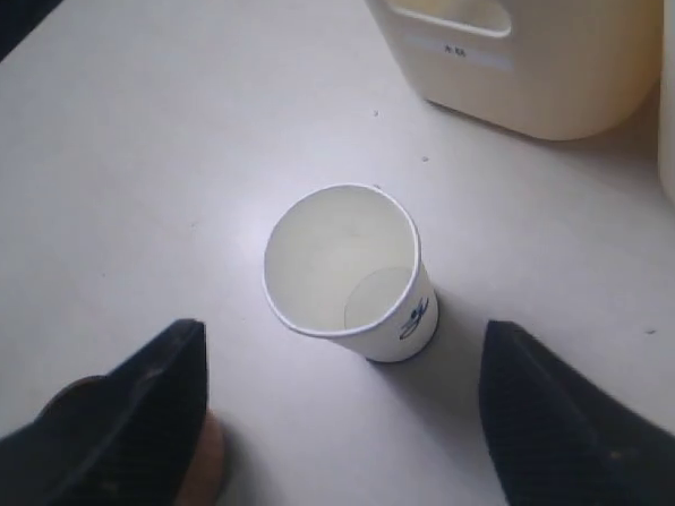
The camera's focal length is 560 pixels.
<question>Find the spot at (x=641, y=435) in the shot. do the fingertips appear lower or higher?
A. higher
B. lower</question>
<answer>A.</answer>
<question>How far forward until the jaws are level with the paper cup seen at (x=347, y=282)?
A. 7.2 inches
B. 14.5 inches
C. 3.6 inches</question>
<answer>A.</answer>
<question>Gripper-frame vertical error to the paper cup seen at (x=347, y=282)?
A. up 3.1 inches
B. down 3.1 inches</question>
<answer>B.</answer>
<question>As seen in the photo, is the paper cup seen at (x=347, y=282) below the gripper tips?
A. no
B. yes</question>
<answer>A.</answer>
